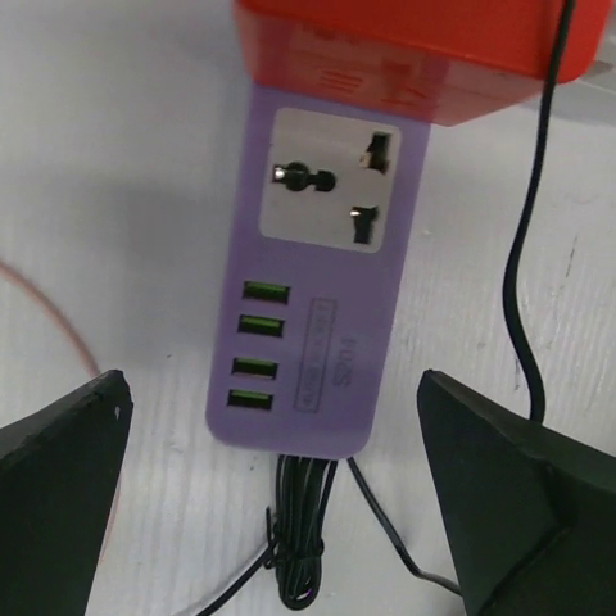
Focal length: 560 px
Quick one: fingertip distance to the purple USB strip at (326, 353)?
0.6 inches.

Estimate the left/right move needed to align the gripper with the socket at (318, 240).
Right: 0.5 inches.

how far forward along the gripper's pointing direction is the socket at (318, 240) relative to the finger tips
a) 0.3 inches b) 0.6 inches c) 1.1 inches
c)

